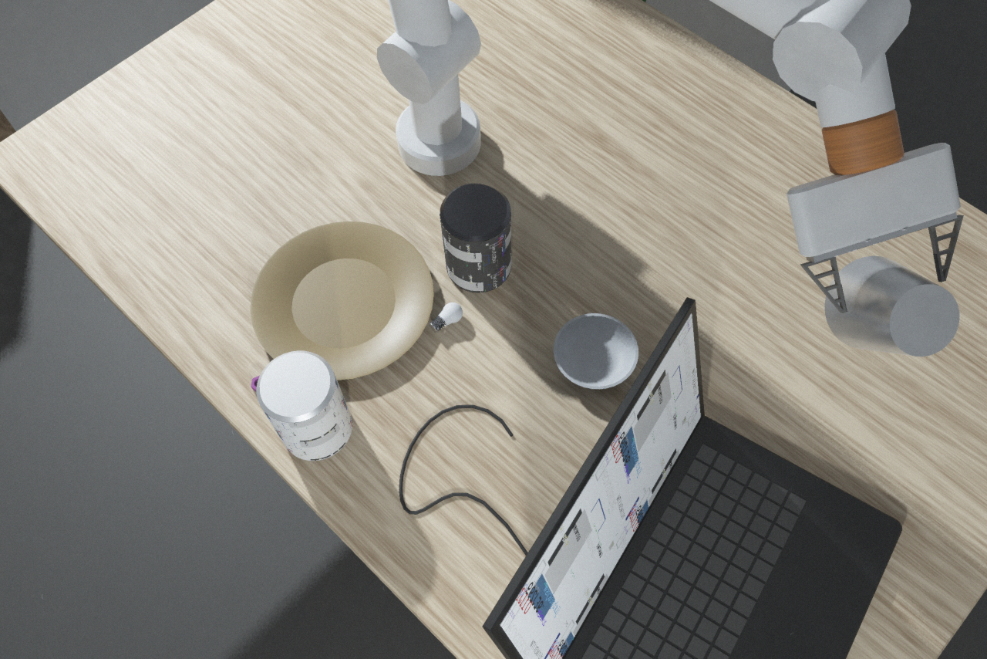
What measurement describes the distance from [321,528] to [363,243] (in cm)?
64.7

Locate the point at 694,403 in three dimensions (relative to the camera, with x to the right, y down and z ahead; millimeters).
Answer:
(195, 71, 890)

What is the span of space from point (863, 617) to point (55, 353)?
1.437 meters

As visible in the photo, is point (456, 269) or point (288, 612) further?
point (288, 612)

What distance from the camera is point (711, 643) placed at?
832mm

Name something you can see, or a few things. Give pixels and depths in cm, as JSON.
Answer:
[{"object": "bowl", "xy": [595, 351], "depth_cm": 98.4}, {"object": "can", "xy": [476, 237], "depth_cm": 93.0}]

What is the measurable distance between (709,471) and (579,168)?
0.404 metres

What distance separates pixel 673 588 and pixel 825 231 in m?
0.353

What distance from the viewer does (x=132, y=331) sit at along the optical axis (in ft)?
5.578

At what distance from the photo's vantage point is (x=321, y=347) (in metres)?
0.992

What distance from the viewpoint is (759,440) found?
0.936 meters

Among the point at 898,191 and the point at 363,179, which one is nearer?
the point at 898,191

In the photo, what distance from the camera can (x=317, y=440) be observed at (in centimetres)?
88.8

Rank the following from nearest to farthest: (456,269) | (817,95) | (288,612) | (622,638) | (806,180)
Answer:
(817,95) → (622,638) → (456,269) → (806,180) → (288,612)

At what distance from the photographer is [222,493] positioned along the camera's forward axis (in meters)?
1.548

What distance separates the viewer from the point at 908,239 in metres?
1.047

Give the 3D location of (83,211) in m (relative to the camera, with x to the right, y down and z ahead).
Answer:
(-0.488, -0.141, 1.092)

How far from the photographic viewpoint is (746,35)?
1713mm
